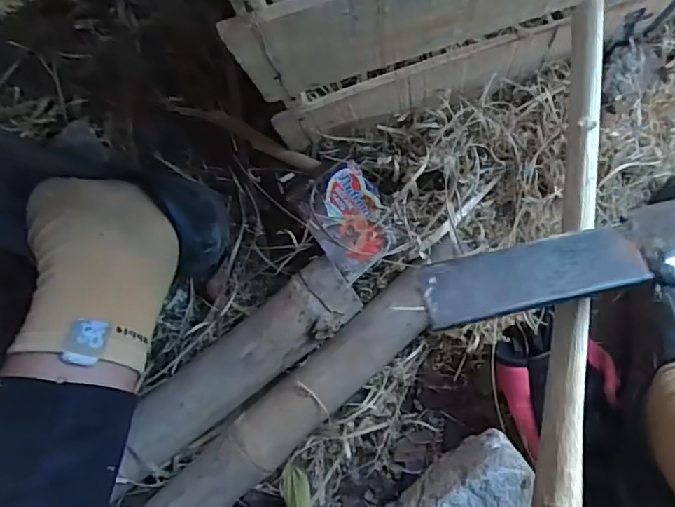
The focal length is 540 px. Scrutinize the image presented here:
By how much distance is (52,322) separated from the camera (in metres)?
0.377

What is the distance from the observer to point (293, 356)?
429mm

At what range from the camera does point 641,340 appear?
0.396m

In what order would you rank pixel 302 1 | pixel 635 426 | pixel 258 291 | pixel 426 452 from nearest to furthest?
pixel 302 1
pixel 635 426
pixel 426 452
pixel 258 291

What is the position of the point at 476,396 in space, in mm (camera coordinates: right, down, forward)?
(114, 116, 434)

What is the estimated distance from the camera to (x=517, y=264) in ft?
0.729

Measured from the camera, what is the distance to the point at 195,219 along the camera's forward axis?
43.4cm

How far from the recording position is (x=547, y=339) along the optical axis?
0.408 metres

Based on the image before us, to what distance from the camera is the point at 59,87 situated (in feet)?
1.754

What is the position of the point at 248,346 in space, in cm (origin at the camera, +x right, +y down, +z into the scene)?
(-6.8, 7.1, 42.6)

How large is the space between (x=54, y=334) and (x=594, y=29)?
0.366 metres

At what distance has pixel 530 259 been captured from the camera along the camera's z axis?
0.222 metres

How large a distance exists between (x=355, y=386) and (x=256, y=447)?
0.088 m

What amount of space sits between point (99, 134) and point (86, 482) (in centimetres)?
30.3

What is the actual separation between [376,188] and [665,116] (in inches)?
9.17

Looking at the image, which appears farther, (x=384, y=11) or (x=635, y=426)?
(x=635, y=426)

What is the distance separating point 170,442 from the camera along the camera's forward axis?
431 millimetres

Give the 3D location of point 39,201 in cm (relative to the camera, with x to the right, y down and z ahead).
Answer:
(-20.9, -3.7, 40.7)

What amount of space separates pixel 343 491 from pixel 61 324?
25.0cm

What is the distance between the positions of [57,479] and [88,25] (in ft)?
1.280

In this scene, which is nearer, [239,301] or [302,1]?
[302,1]

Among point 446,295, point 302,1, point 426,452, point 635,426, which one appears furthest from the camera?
point 426,452

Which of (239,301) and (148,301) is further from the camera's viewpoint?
(239,301)
